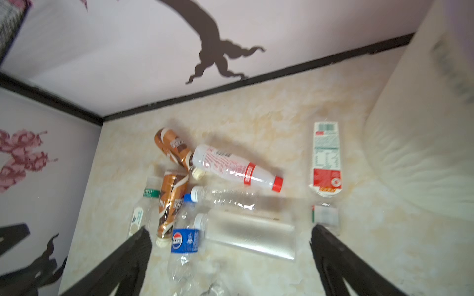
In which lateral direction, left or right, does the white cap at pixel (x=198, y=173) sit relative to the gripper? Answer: left
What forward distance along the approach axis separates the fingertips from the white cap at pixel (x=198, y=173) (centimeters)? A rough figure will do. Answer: 27 centimeters
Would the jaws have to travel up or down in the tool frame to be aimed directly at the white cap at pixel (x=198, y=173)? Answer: down
